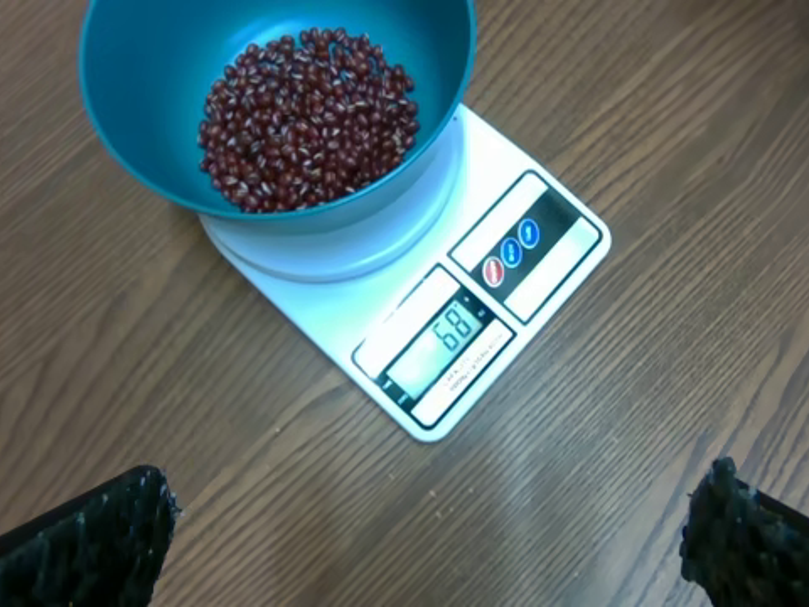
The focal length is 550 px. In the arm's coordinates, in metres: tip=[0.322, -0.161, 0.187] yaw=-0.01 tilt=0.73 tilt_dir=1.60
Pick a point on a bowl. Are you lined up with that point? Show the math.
Bowl: pixel (160, 44)
Spot straight below the gripper: (449, 471)
Offset right in the image ≈ -0.141 m
Offset up in the image ≈ 0.200 m
Image right, in the arm's axes = (cos(yaw), sin(yaw)) = (cos(-0.01), sin(-0.01)) = (1.000, -0.010)
Image up, in the arm's axes = (-sin(yaw), cos(yaw)) = (0.010, 1.000)
Move = offset right × image right + offset up × image up = -0.141 × (1.000, -0.010) + 0.200 × (0.010, 1.000) = (-0.139, 0.201) m
Goal = tip + move = (0.322, -0.161) + (-0.139, 0.201) = (0.183, 0.040) m
Length of the move = √((-0.139)² + 0.201²) = 0.244 m
Lined up (within 0.02 m)? 0.244 ≥ 0.02, so no
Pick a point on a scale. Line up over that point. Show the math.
Scale: pixel (423, 292)
Spot straight below the gripper: (449, 471)
Offset right in the image ≈ -0.013 m
Offset up in the image ≈ 0.089 m
Image right, in the arm's axes = (cos(yaw), sin(yaw)) = (cos(-0.01), sin(-0.01)) = (1.000, -0.010)
Image up, in the arm's axes = (-sin(yaw), cos(yaw)) = (0.010, 1.000)
Move = offset right × image right + offset up × image up = -0.013 × (1.000, -0.010) + 0.089 × (0.010, 1.000) = (-0.012, 0.089) m
Goal = tip + move = (0.322, -0.161) + (-0.012, 0.089) = (0.310, -0.072) m
Length of the move = √((-0.012)² + 0.089²) = 0.090 m
Lined up before moving (within 0.02 m)? 0.090 ≥ 0.02, so no
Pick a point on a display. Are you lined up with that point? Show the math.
Display: pixel (442, 339)
Spot straight below the gripper: (449, 471)
Offset right in the image ≈ -0.004 m
Offset up in the image ≈ 0.065 m
Image right, in the arm's axes = (cos(yaw), sin(yaw)) = (cos(-0.01), sin(-0.01)) = (1.000, -0.010)
Image up, in the arm's axes = (-sin(yaw), cos(yaw)) = (0.010, 1.000)
Move = offset right × image right + offset up × image up = -0.004 × (1.000, -0.010) + 0.065 × (0.010, 1.000) = (-0.003, 0.065) m
Goal = tip + move = (0.322, -0.161) + (-0.003, 0.065) = (0.319, -0.096) m
Length of the move = √((-0.003)² + 0.065²) = 0.065 m
Lined up (within 0.02 m)? 0.065 ≥ 0.02, so no
